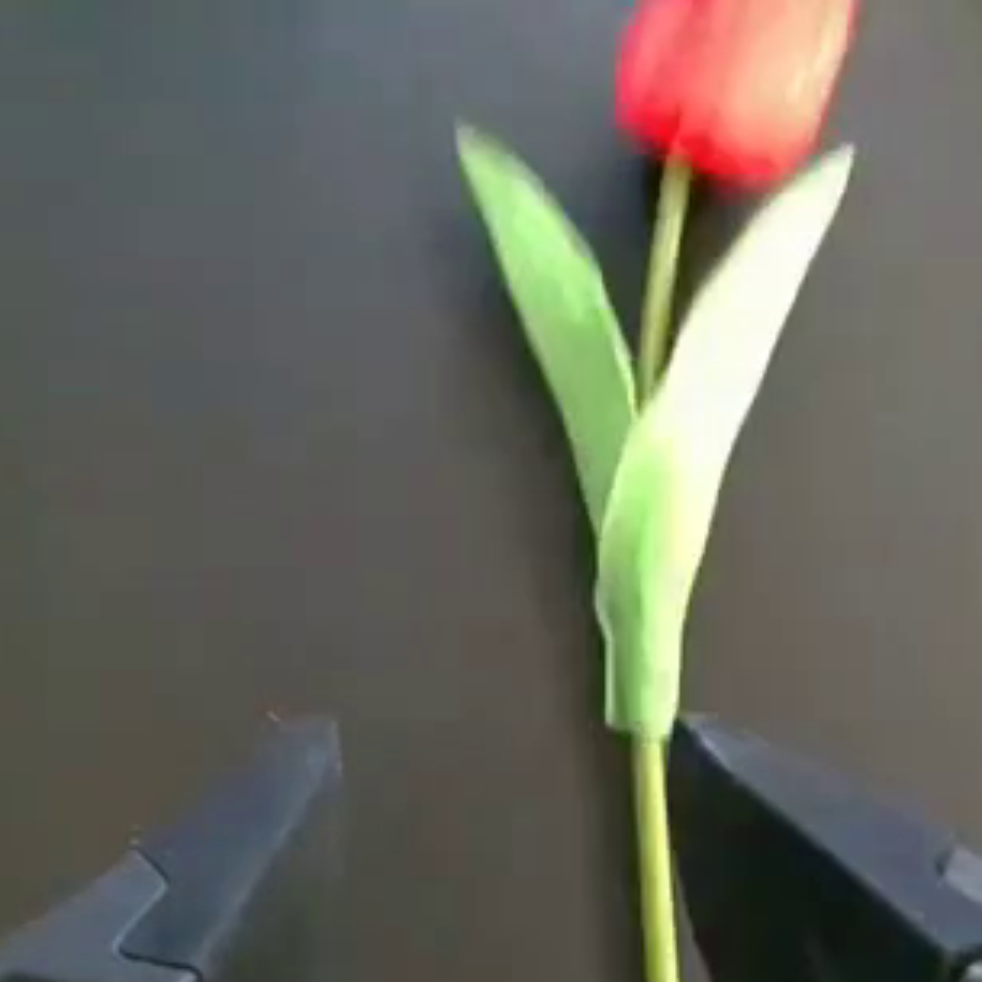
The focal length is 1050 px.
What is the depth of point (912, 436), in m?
0.180
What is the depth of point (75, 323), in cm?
17.8
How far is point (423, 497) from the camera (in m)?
0.173
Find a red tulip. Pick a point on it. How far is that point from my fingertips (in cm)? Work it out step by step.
Where the fingertips would meet: at (530, 759), depth ≈ 10.9 cm
Red tulip: at (732, 78), depth ≈ 16.0 cm
Forward = object depth − fingertip depth = 16.0 − 10.9 = 5.1 cm
Right of the fingertips ≈ 3.6 cm
Down from the fingertips ≈ -9.6 cm
Total distance = √(forward² + right² + down²) = √(5.1² + 3.6² + (-9.6)²) = 11.5 cm
